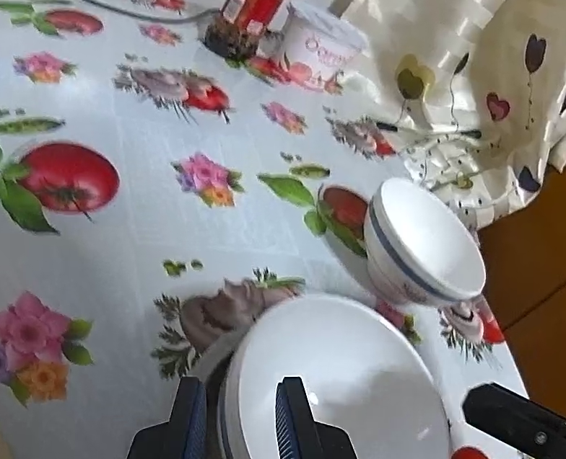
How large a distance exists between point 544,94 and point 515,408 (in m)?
0.580

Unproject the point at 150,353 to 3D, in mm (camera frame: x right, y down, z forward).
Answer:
(-66, 62, 210)

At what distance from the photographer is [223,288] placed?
26.4cm

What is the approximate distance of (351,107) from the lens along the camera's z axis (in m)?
0.591

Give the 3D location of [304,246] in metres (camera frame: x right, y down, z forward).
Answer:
(0.016, 0.013, 0.331)

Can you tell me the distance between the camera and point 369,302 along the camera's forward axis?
328 millimetres

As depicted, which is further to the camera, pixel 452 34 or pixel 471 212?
pixel 471 212

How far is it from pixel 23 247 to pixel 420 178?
598 millimetres

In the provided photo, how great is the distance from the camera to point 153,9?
1.677ft

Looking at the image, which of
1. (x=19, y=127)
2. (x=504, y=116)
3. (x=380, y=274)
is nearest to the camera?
(x=19, y=127)

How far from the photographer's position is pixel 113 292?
0.221 metres

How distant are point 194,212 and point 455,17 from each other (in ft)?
1.742

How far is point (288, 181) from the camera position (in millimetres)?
380

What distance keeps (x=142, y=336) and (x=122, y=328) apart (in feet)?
0.037

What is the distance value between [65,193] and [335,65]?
1.318 ft

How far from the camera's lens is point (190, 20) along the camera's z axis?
0.537 m

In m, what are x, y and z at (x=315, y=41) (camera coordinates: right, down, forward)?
(0.043, -0.231, 0.510)

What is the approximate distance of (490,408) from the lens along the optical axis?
15.8 cm

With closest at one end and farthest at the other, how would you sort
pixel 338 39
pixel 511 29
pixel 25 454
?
pixel 25 454, pixel 338 39, pixel 511 29

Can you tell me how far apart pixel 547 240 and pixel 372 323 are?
3.121 feet

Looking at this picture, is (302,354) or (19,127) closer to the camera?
(302,354)

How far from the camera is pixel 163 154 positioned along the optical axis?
1.043 ft

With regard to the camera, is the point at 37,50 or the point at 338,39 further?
the point at 338,39
